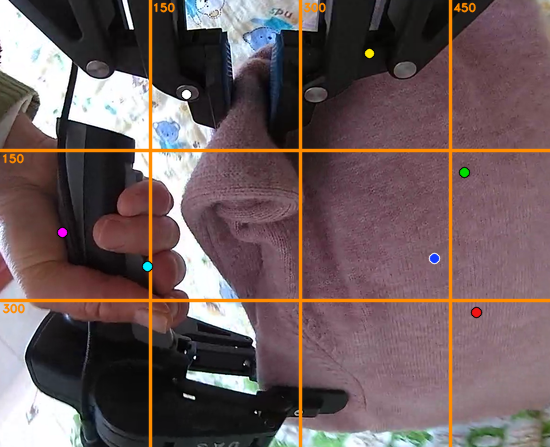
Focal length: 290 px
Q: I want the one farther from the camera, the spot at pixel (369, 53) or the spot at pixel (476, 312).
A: the spot at pixel (476, 312)
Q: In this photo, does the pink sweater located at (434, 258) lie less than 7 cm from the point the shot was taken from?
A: no
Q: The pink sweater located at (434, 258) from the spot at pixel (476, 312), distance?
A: ~3.3 cm
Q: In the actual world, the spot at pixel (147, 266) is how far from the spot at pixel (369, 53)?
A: ~11.1 cm
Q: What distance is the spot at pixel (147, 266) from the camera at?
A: ~11.2 cm
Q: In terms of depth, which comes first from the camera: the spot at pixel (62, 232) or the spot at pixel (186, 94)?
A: the spot at pixel (186, 94)
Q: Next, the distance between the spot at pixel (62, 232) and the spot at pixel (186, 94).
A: ~7.6 cm
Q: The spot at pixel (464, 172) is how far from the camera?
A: ~9.2 cm
